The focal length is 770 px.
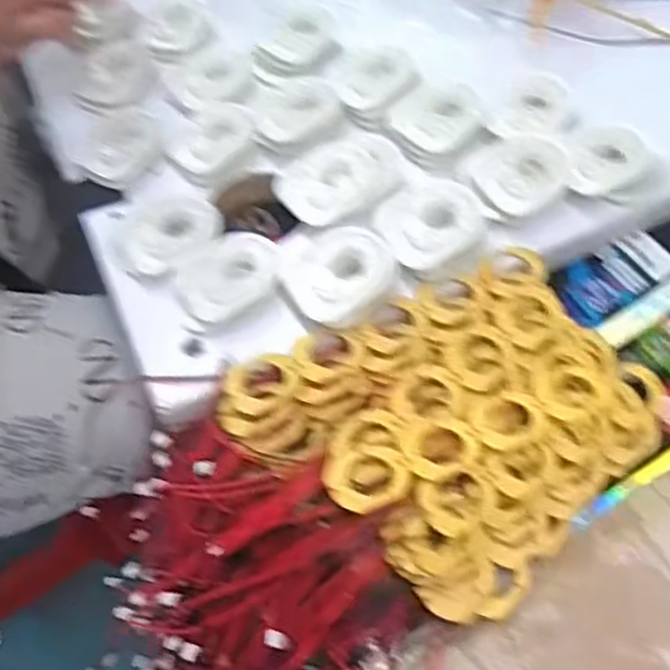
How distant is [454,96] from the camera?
0.48m

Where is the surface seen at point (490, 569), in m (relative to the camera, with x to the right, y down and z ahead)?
(0.075, 0.113, 0.367)

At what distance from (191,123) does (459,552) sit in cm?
32.1

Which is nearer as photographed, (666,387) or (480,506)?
(480,506)

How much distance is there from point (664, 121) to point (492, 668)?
359mm

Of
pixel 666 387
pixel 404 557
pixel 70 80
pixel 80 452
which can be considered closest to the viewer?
pixel 404 557

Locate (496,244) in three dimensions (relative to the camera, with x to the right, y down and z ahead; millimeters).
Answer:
(95, -53, 445)

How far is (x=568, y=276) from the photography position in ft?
1.55

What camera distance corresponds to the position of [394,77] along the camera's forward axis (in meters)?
0.50

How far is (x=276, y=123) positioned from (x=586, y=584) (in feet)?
1.07

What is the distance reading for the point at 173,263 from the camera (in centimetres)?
44.1

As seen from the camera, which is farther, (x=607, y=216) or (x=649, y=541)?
(x=607, y=216)

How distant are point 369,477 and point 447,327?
100mm

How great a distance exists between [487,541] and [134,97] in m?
0.37

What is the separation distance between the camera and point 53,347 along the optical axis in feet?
2.13

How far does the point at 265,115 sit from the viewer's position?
49.7 cm

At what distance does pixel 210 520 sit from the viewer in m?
0.39

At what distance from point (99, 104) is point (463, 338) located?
11.57 inches

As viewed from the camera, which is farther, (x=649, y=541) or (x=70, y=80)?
(x=70, y=80)

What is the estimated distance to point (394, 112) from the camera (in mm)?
488

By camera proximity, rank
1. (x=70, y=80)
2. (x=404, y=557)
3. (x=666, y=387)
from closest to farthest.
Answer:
1. (x=404, y=557)
2. (x=666, y=387)
3. (x=70, y=80)

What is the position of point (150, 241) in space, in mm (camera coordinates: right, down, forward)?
(-109, -55, 458)

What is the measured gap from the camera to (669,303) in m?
0.45
